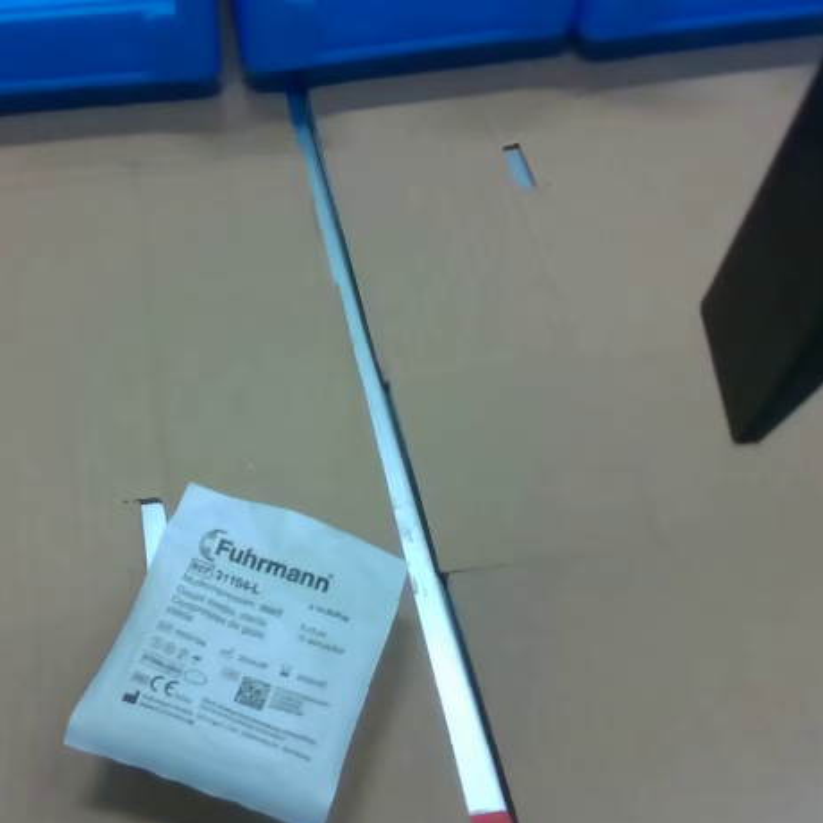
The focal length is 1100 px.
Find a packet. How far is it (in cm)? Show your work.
Pixel: (240, 652)
Endpoints: (192, 787), (291, 510)
Apparent size = sqrt((291 - 192)^2 + (787 - 510)^2) = 294 px
Real size ≈ 8.4 cm
Distance = focal length * real size / apparent size = 1100 * 8.4 / 294 = 31.4 cm
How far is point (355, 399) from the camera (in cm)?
39.8
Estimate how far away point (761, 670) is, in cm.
33.6
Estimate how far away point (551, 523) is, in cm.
36.6
